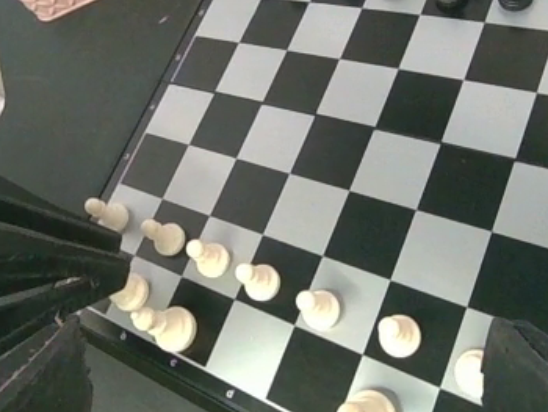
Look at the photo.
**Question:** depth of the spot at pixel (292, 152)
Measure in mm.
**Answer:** 293 mm

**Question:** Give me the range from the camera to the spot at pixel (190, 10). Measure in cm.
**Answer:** 38.0 cm

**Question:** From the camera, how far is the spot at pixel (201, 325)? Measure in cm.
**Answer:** 28.1 cm

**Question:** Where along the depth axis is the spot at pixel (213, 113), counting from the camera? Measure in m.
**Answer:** 0.321 m

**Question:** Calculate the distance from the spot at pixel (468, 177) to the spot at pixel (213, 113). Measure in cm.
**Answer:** 13.6 cm

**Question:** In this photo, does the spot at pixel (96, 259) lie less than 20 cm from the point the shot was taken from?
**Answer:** no

